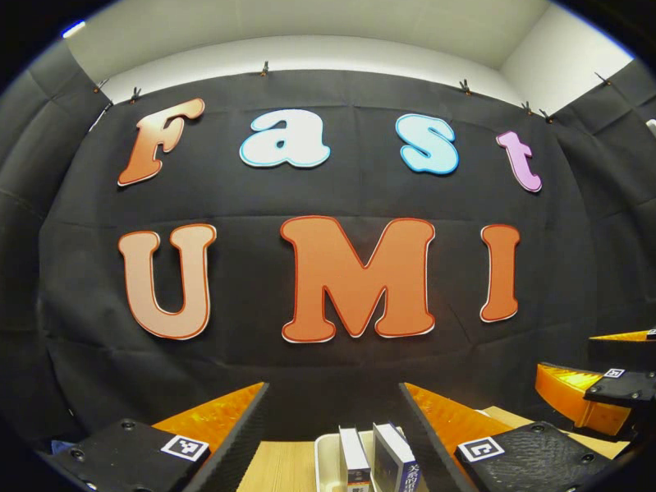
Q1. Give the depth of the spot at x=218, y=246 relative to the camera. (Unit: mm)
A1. 639 mm.

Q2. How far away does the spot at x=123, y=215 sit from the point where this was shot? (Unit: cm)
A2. 62.8 cm.

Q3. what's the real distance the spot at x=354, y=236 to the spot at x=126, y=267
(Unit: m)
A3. 0.660 m.

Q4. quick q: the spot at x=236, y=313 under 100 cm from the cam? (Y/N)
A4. Y.

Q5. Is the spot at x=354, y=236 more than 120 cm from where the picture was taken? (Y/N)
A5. N.

